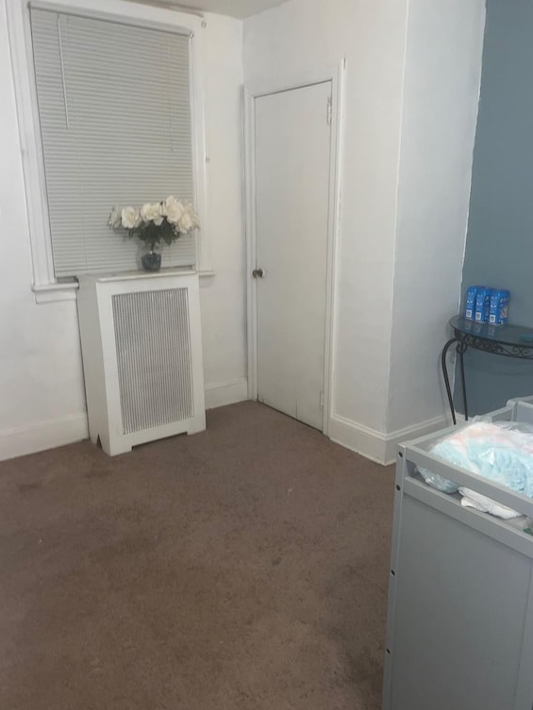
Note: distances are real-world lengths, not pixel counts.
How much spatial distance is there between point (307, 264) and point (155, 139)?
1.16 metres

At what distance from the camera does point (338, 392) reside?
354 centimetres

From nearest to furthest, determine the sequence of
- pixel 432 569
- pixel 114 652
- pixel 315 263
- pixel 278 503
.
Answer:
pixel 432 569, pixel 114 652, pixel 278 503, pixel 315 263

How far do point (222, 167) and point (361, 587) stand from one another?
273cm

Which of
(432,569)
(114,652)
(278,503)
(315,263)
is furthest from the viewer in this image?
(315,263)

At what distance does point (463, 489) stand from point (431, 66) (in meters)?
2.37

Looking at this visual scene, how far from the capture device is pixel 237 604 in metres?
2.20

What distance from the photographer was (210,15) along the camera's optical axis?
12.0 ft

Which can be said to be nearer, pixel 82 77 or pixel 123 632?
pixel 123 632

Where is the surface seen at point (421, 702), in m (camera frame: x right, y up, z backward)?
(0.39, -0.88, -1.49)

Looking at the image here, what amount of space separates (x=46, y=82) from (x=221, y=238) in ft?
4.42

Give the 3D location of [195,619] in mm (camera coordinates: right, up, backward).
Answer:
(-253, -948, -2129)

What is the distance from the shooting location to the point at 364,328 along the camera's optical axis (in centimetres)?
329

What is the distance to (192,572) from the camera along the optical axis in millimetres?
2393

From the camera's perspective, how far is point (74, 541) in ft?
8.60

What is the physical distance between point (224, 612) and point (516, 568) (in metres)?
1.27

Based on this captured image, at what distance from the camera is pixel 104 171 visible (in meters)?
3.41

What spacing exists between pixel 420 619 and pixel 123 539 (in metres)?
1.55

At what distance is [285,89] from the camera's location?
11.5 feet

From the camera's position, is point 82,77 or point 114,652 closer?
point 114,652

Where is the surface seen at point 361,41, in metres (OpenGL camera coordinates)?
(0.48, 1.57, -3.00)

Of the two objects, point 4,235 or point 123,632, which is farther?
point 4,235

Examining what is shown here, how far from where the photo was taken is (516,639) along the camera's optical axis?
1.23m
